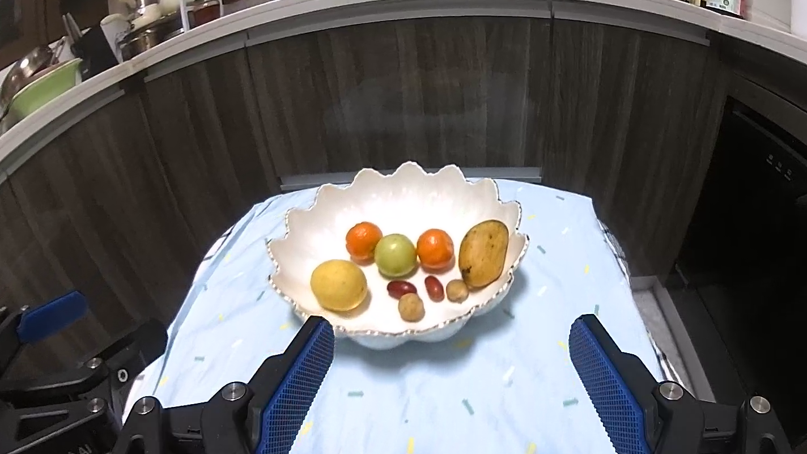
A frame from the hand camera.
How wide does the hand have to open to take the green round fruit at (394, 253)?
0.046 m
Which has more distance from the camera: the scalloped white bowl or the pale blue cloth?
the scalloped white bowl
Between the green round fruit at (394, 253) and the pale blue cloth at (466, 450), how far is it?
0.216 m
